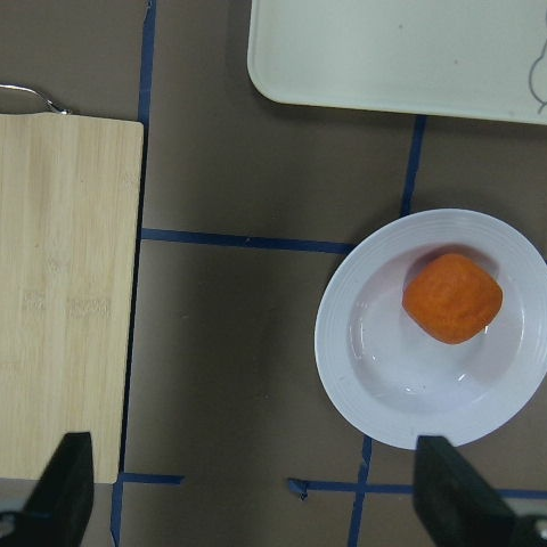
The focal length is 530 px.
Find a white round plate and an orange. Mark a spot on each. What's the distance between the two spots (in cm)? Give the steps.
White round plate: pixel (401, 384), depth ≈ 50.3 cm
Orange: pixel (452, 299), depth ≈ 44.8 cm
Difference in the image plane ≈ 8.7 cm
Depth difference = 50.3 - 44.8 = 5.5 cm
Distance = sqrt(difference in the image plane^2 + depth difference^2) = sqrt(8.7^2 + 5.5^2) = 10.3 cm
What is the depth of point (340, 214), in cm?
47.9
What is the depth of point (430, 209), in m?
0.484
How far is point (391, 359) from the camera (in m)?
0.501
